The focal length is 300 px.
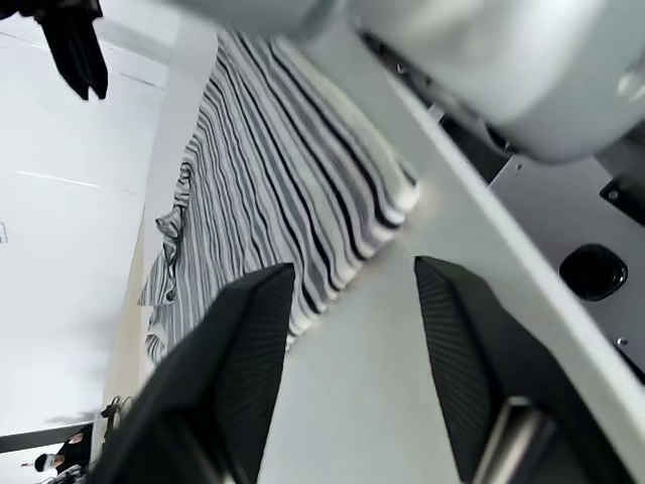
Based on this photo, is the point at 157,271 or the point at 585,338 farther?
the point at 157,271

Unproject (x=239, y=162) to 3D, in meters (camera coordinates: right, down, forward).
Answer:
(-0.075, -0.075, 0.240)

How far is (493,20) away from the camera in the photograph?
99mm

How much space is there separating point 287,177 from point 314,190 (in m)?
0.03

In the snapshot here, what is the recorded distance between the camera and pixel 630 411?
2.68 inches

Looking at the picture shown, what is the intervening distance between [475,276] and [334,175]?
8.3cm

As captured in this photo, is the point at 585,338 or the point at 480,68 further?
the point at 480,68

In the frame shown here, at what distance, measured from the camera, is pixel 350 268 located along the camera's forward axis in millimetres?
139

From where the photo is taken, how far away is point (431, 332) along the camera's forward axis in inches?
3.29

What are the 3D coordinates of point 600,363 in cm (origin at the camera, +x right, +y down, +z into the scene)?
(6.2, 2.5, 7.1)

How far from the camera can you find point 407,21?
0.11 metres

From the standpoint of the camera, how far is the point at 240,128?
25.6 cm

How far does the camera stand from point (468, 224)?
3.83 inches

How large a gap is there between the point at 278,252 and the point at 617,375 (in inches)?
5.74

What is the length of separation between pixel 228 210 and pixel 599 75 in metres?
0.23

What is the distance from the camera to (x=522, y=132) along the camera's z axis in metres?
0.12

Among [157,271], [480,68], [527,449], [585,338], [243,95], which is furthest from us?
[157,271]

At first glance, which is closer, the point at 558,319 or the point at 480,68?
the point at 558,319

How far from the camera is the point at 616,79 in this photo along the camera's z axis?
10.1 cm

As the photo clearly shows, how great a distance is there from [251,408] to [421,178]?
91mm

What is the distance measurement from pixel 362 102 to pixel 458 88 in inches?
1.77

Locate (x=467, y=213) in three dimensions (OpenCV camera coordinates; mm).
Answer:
(43, -14, 98)

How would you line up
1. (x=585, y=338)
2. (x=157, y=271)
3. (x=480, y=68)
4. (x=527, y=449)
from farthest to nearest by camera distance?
(x=157, y=271) > (x=480, y=68) > (x=585, y=338) > (x=527, y=449)
